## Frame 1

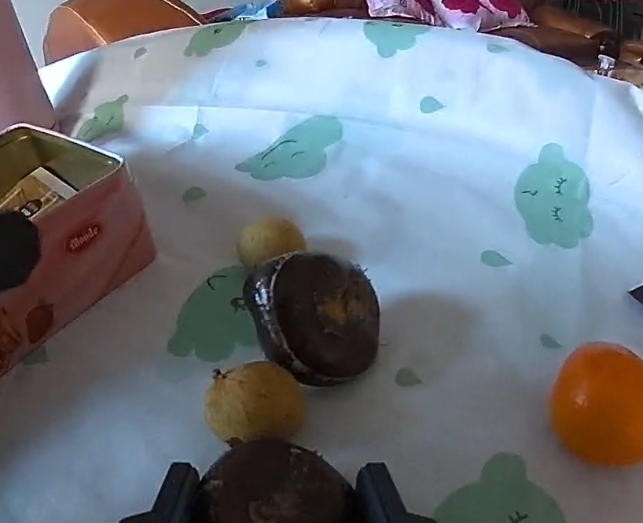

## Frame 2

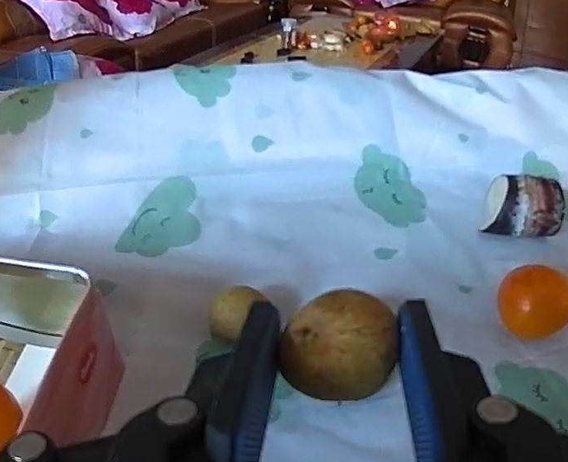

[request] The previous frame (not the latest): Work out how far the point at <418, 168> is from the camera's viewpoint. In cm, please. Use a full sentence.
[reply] In camera coordinates, the point at <418, 168> has a depth of 25.3 cm.
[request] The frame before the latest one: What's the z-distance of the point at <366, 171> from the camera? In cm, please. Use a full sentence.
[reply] From where the picture was taken, the point at <366, 171> is about 25.4 cm away.
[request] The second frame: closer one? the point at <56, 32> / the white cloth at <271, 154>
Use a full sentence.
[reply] Looking at the point at <56, 32> and the white cloth at <271, 154>, the camera sits closer to the white cloth at <271, 154>.
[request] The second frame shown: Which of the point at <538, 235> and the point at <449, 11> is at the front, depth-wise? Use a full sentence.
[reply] When the point at <538, 235> and the point at <449, 11> are compared by distance to the camera, the closer is the point at <538, 235>.
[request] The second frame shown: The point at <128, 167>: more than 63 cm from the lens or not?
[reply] No.
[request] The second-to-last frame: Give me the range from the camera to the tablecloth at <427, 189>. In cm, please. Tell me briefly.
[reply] The tablecloth at <427, 189> is at a depth of 23.9 cm.
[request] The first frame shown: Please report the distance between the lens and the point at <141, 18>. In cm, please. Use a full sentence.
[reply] Along the camera's viewing axis, the point at <141, 18> is 112.1 cm out.
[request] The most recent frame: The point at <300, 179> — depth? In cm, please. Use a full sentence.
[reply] Seen from the camera, the point at <300, 179> lies at a depth of 32.3 cm.
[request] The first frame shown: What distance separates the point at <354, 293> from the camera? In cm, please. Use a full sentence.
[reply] Relative to the camera, the point at <354, 293> sits at a depth of 14.8 cm.
